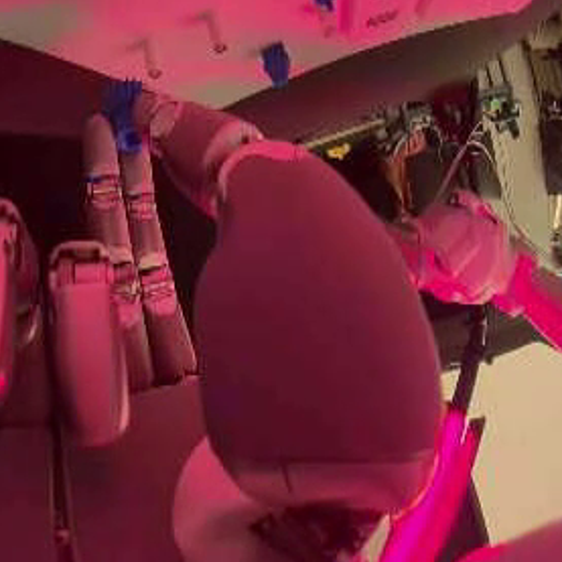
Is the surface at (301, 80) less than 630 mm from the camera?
yes

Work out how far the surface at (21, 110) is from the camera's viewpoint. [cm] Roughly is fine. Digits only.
11

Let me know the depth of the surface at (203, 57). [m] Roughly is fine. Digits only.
0.16

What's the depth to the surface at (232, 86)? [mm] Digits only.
233

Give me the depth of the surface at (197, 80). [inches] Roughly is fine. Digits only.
8

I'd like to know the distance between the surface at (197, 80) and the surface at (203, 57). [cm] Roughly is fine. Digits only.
3

